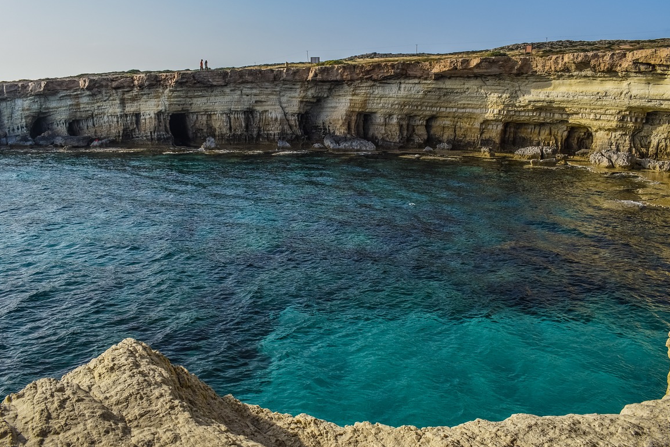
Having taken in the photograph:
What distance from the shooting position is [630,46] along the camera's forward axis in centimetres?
5079

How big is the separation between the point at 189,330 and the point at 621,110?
123ft

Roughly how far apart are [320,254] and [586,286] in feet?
35.8

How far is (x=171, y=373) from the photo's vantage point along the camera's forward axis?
25.9 ft

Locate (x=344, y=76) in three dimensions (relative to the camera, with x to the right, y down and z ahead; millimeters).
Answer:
(939, -14506, 49199)

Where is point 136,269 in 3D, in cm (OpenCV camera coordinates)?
(-840, 193, 2112)

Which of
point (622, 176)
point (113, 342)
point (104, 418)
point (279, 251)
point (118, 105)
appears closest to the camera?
point (104, 418)

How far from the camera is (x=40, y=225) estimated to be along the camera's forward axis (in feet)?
91.1

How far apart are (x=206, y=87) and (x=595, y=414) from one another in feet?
172

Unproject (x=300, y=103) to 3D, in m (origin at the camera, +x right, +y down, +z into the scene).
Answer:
(-3.70, -12.74, 53.07)

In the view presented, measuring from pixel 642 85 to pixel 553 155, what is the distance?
9.02m

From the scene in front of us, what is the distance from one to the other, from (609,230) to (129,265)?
23.3m

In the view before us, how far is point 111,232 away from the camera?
26427 mm

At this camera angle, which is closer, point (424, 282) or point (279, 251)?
point (424, 282)

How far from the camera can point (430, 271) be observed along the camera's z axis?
2080cm

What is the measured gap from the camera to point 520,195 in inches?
1298

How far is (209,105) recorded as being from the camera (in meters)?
54.6

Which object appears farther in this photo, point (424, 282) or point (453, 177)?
point (453, 177)

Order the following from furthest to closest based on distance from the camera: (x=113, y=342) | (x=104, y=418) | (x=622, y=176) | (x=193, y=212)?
(x=622, y=176)
(x=193, y=212)
(x=113, y=342)
(x=104, y=418)

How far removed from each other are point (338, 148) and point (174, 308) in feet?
121

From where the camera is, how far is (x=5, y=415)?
617 centimetres

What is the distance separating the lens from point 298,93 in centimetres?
5240

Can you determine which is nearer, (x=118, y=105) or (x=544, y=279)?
(x=544, y=279)
